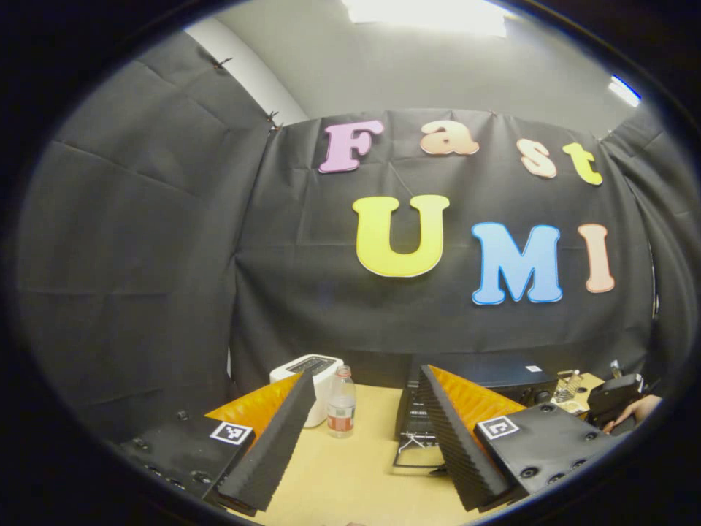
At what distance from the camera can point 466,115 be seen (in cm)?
82.4

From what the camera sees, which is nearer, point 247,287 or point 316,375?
point 316,375

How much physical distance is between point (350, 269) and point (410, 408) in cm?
54.4

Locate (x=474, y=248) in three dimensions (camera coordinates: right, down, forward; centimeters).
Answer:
(42.0, -5.7, 71.4)

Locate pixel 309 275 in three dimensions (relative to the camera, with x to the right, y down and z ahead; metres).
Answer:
(-0.149, 0.053, 0.843)

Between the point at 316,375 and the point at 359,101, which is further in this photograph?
the point at 359,101

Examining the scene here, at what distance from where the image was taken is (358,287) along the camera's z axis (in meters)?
0.796

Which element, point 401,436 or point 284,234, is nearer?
point 401,436

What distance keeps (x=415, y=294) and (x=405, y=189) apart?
0.446m

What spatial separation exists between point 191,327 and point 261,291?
1.074 feet

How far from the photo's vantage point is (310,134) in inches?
41.69

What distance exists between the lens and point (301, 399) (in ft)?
0.362

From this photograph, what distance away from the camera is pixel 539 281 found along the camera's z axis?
24.02 inches

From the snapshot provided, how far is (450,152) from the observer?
80.7 cm

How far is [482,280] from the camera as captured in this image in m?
0.684

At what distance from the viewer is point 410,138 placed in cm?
88.2

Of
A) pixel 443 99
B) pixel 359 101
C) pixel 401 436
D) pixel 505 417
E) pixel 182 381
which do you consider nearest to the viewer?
pixel 505 417

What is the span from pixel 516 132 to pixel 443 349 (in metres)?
1.136

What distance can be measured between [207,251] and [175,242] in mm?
145

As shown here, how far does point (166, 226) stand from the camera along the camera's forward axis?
0.617 meters

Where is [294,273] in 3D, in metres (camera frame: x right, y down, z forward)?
(-0.210, 0.045, 0.858)

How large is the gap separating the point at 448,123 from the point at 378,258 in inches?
31.95

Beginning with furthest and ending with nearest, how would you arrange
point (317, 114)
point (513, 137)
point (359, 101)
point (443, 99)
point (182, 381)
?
point (317, 114) → point (359, 101) → point (443, 99) → point (513, 137) → point (182, 381)
